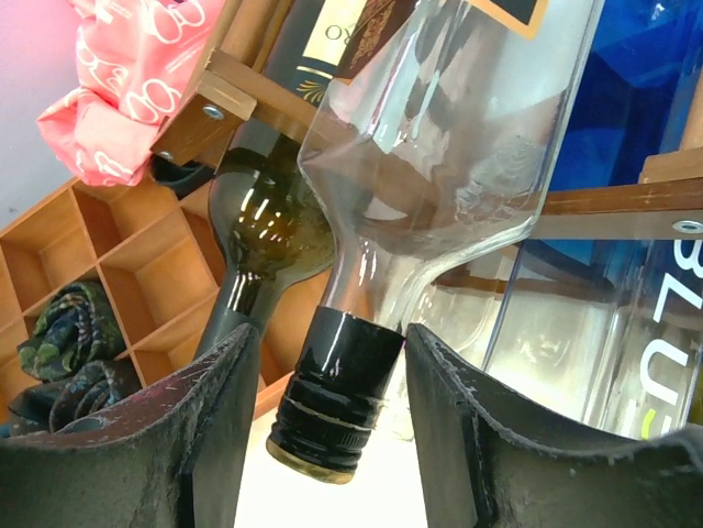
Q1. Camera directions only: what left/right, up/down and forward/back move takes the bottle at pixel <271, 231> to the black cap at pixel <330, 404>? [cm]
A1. 3.0 cm right, 5.5 cm down, 8.7 cm back

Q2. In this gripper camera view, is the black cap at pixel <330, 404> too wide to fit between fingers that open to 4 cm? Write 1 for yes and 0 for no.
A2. 0

